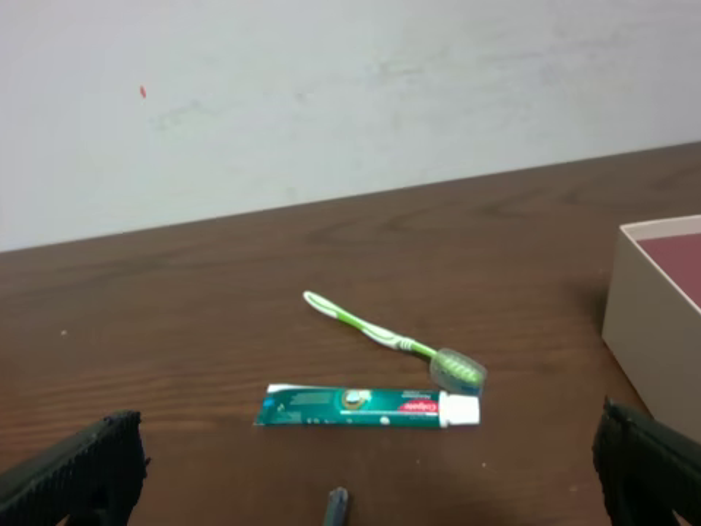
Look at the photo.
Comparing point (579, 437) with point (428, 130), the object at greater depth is point (428, 130).
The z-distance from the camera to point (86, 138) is 566 millimetres.
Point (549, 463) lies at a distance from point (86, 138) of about 584 millimetres.
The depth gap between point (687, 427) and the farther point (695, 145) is 363 millimetres.
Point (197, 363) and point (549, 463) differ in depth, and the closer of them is point (549, 463).
